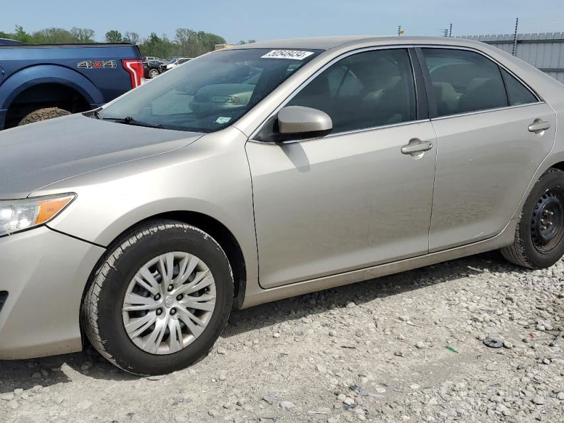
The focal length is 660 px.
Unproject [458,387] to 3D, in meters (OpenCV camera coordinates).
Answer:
(0.86, 0.86, 3.27)

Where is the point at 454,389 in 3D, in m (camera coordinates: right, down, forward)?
(0.84, 0.87, 3.25)

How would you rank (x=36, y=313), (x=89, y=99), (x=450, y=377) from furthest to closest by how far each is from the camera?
(x=89, y=99) > (x=450, y=377) > (x=36, y=313)

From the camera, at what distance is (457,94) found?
172 inches

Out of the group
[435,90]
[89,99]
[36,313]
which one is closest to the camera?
[36,313]

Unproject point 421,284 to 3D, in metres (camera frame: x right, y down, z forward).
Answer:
(0.98, 0.51, 4.68)

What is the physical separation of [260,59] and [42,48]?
450 cm

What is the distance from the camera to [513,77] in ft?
15.5

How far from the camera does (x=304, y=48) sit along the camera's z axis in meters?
4.03

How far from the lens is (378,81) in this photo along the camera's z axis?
404 centimetres

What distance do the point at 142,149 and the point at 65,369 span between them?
3.90 feet

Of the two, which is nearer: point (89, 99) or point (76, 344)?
point (76, 344)

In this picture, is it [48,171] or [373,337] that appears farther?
[373,337]

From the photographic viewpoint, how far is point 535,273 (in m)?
4.97

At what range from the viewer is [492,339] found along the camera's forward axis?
12.7ft

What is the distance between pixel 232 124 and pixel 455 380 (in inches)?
68.2

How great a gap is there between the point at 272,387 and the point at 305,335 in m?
0.63

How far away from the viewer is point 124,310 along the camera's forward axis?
306 cm

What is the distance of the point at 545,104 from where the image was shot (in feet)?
15.7

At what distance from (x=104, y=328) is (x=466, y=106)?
275 centimetres

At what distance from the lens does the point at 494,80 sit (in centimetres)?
463

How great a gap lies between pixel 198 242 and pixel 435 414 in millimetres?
1358
